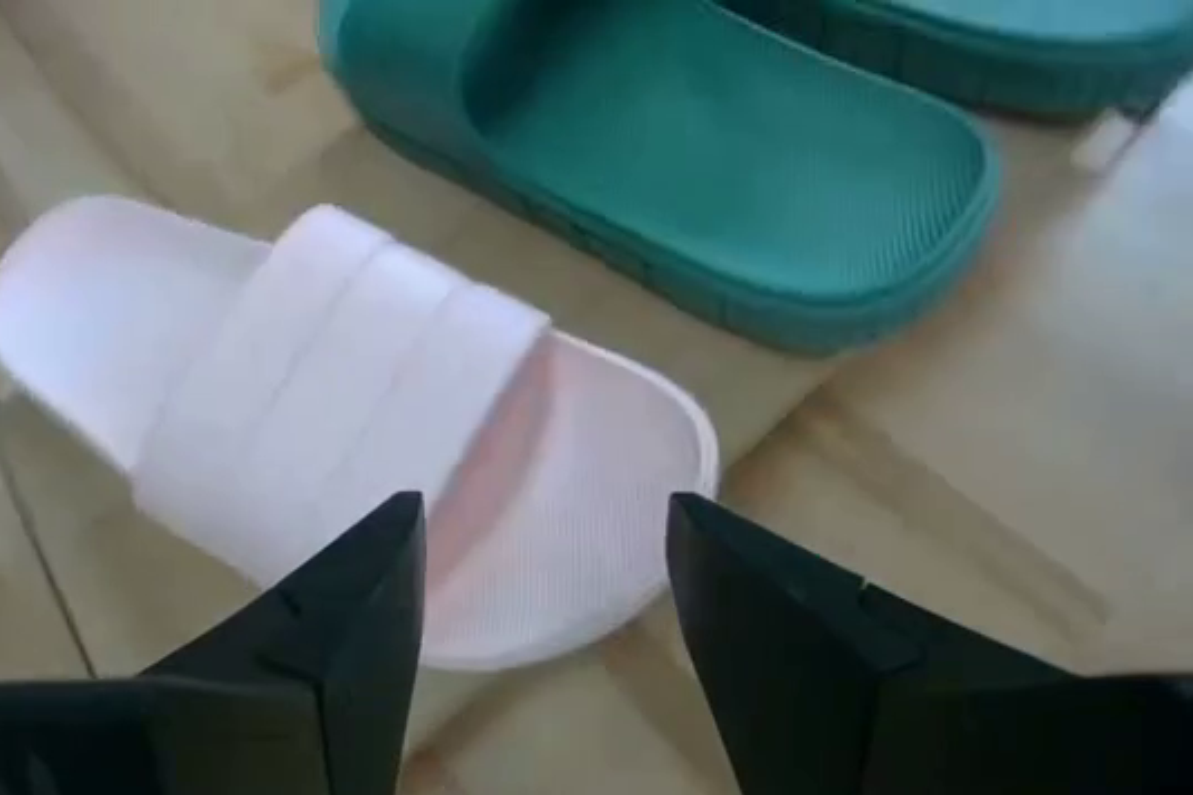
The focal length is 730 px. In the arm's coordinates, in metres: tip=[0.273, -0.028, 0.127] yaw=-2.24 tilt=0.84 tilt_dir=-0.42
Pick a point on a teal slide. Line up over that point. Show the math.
Teal slide: at (758, 177)
Spot straight below the gripper: (618, 603)
Offset right in the picture: about 0.046 m
Offset up in the picture: about 0.106 m
Picture right, in the arm's axes = (cos(yaw), sin(yaw)) = (cos(-2.24), sin(-2.24)) = (-0.620, -0.784)
Picture up, in the arm's axes = (-sin(yaw), cos(yaw)) = (0.784, -0.620)
Move = offset right * picture right + offset up * picture up = 0.046 * (-0.620, -0.784) + 0.106 * (0.784, -0.620) = (0.055, -0.102) m
Target = tip + move = (0.273, -0.028) + (0.055, -0.102) = (0.328, -0.130) m
Length of the move = sqrt(0.055^2 + (-0.102)^2) = 0.116 m
Lined up before the move (within 0.02 m)? 0.116 >= 0.02, so no
